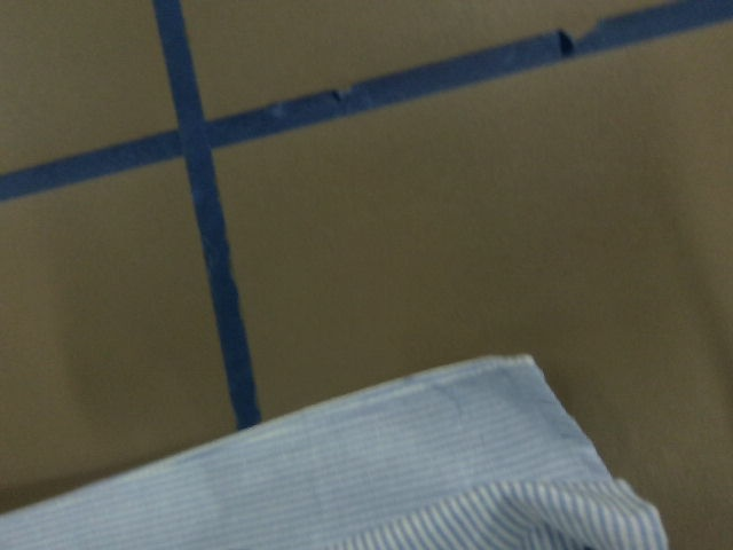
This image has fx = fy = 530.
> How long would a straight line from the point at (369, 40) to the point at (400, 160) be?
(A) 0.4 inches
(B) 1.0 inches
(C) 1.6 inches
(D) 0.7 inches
C
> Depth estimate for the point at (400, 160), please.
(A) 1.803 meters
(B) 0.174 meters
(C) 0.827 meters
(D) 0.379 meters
B
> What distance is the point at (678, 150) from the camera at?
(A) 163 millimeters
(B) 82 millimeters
A
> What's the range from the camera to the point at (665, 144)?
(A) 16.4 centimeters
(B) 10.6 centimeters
A
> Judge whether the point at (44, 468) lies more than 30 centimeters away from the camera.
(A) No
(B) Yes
A
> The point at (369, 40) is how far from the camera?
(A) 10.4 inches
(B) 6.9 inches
B
